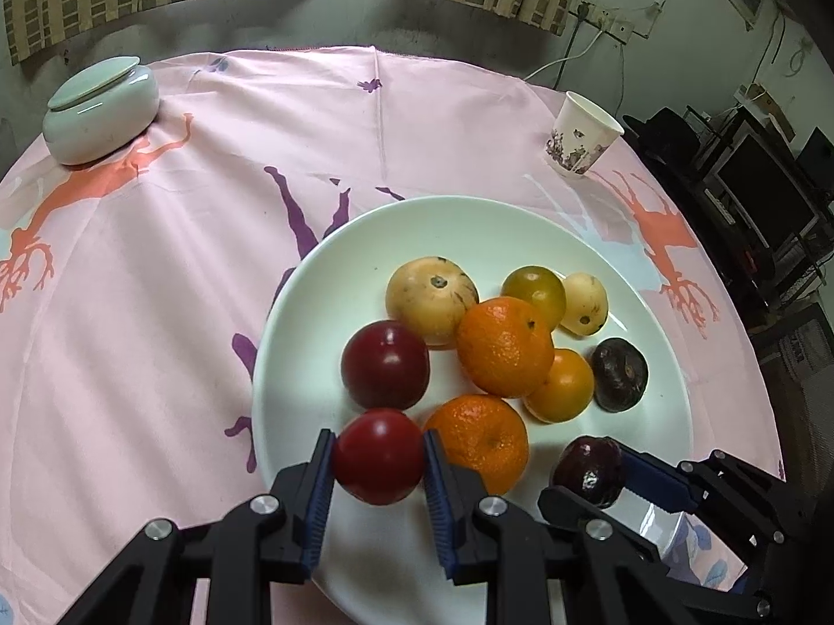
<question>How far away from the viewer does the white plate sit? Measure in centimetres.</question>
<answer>14.9 cm.</answer>
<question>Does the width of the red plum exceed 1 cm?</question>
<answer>Yes.</answer>
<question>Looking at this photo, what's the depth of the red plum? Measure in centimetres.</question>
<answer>10.4 cm.</answer>
